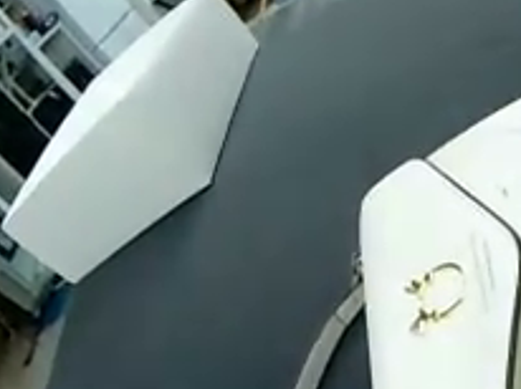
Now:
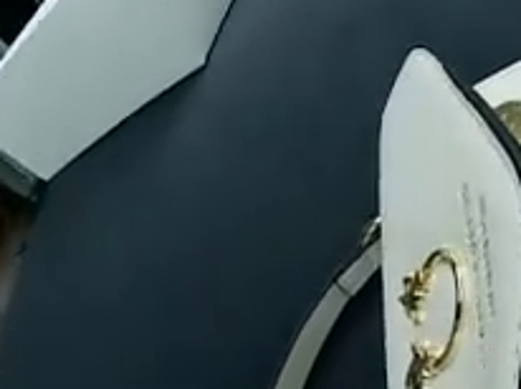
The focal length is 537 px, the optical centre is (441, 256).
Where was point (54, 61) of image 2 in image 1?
[83, 178]
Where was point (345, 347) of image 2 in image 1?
[336, 369]
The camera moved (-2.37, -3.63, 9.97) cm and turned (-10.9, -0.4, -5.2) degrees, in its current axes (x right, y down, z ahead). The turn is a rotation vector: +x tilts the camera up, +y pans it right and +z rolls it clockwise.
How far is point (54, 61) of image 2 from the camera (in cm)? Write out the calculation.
Same point in image 1: (83, 178)
Lens distortion: too large to triangulate
Estimated depth: about 39.9 cm
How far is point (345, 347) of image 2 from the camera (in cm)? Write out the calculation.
Same point in image 1: (336, 369)
Lens distortion: small
With the camera's turn undone = (336, 369) rotated by (10.9, 0.4, 5.2) degrees = (337, 256)
Shift in y = 256 - 347 = -91 px
Pixels from centre = 256 - 256 = 0 px
Depth = (focal length * move down - pixels from centre * move ahead) / shift = (537 * (-3.63) - 0 * 9.97) / (-91) = (-1949.31 - 0) / (-91) = -1949.31 / (-91) = 21.4 cm
